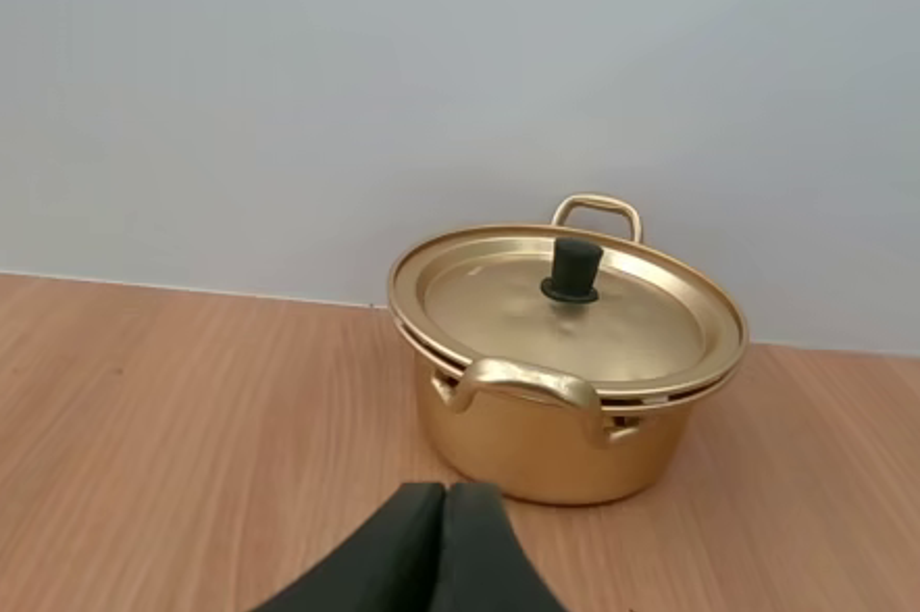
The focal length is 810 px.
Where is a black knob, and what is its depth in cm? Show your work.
Location: (575, 263)
Edge pixels: (568, 303), (575, 240)
Size in the image = sqrt((575 - 568)**2 + (303 - 240)**2) = 63 px
Real size ~ 2.9 cm
Depth = focal length * real size / size in the image = 810 * 2.9 / 63 = 37.3 cm
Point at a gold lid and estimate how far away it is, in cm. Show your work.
Location: (658, 336)
Edge pixels: (407, 254), (747, 329)
Size in the image = sqrt((747 - 407)**2 + (329 - 254)**2) = 348 px
Real size ~ 16.9 cm
Depth = focal length * real size / size in the image = 810 * 16.9 / 348 = 39.3 cm
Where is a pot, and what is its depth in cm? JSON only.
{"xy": [571, 346], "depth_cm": 34.2}
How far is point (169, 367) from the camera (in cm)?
41.3
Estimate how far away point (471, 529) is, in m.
0.105
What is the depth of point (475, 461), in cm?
35.4
